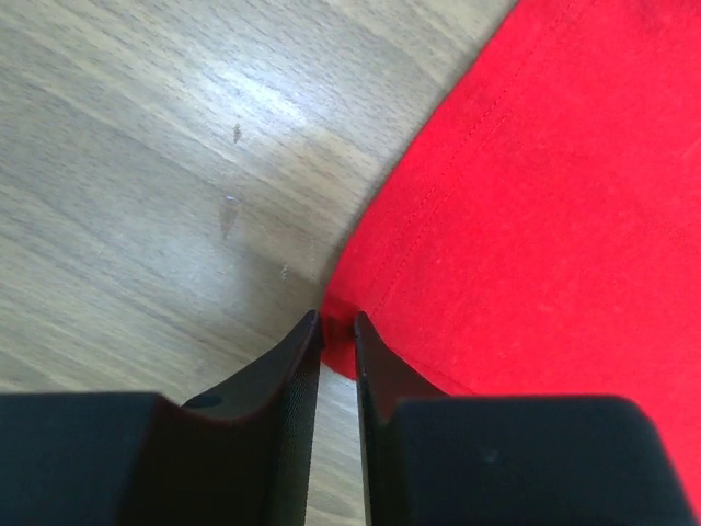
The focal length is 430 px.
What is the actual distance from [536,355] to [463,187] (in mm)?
74

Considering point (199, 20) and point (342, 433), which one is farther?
point (342, 433)

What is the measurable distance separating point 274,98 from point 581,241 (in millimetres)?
122

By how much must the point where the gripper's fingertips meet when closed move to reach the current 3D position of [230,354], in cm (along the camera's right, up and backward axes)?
(-3.7, -1.2, -0.2)

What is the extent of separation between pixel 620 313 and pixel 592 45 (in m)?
0.101

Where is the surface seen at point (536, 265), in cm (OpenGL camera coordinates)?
(6.9, 0.1, -16.0)

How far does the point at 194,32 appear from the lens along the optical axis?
128 mm

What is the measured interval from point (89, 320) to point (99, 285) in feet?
0.042

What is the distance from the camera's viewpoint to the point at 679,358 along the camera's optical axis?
18.0cm

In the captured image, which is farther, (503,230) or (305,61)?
(503,230)

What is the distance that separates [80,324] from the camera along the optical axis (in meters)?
0.142

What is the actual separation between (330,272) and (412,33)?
0.271 ft

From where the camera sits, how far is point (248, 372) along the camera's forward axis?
9.3 cm

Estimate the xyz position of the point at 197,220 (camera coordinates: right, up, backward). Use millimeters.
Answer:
(-51, 15, -140)

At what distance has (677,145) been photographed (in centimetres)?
15.7

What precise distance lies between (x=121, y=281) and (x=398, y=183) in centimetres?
9.8

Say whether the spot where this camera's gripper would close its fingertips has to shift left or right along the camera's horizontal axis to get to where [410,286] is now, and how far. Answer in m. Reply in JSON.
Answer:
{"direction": "right", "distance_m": 0.027}

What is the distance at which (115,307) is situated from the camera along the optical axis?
142 mm

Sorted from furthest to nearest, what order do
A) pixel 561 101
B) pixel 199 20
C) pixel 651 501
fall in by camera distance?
pixel 561 101
pixel 199 20
pixel 651 501

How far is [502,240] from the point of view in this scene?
156 mm

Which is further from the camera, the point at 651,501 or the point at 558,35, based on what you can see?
the point at 558,35

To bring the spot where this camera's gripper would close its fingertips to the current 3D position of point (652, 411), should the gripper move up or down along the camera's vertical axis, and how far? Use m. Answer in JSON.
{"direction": "down", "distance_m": 0.043}

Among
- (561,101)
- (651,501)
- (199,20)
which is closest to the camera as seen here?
(651,501)

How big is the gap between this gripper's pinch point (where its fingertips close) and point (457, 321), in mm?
47

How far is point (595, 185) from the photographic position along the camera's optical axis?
0.157m

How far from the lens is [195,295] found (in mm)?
145

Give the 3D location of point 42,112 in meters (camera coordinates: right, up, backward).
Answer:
(-0.093, 0.047, -0.127)
